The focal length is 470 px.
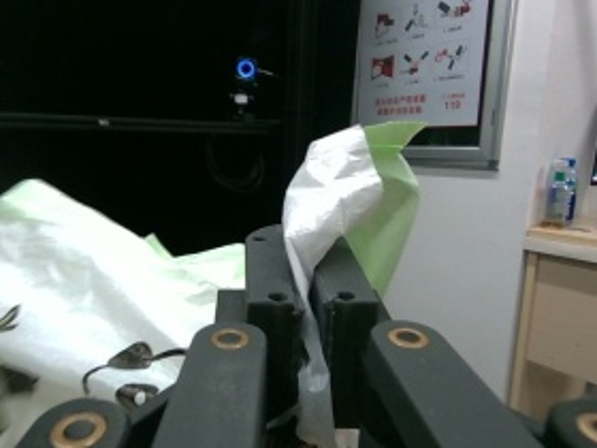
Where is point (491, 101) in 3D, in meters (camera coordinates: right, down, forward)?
(0.589, -0.377, 1.496)

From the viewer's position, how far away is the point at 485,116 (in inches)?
59.76

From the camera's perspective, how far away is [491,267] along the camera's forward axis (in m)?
1.562

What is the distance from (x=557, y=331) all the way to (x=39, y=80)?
1667 mm

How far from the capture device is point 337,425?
9.1 cm

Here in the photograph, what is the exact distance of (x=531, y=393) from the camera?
1.625m

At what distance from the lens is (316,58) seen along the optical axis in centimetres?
168.2

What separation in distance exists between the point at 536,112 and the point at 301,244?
152.3cm

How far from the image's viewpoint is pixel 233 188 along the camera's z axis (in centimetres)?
170.3

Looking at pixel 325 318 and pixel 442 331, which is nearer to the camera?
pixel 325 318

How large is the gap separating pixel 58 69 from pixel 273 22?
30.74 inches

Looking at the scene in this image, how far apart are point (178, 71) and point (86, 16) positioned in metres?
0.310

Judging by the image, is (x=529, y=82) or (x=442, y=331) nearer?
(x=529, y=82)

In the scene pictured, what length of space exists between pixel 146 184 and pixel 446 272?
3.530 feet

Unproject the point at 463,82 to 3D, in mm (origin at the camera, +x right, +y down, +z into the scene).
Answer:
(526, -456, 1556)

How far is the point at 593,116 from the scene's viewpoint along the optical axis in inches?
65.46

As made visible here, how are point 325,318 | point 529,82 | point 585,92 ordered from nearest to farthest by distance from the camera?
point 325,318
point 529,82
point 585,92

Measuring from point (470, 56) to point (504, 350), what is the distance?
0.948 meters

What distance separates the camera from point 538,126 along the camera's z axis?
1.424 meters

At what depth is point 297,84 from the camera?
65.70 inches

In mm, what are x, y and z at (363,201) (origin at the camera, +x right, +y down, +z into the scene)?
(16, -5, 117)

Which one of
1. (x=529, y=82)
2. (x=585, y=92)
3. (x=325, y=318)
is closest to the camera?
(x=325, y=318)

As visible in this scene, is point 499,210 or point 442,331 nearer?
point 499,210
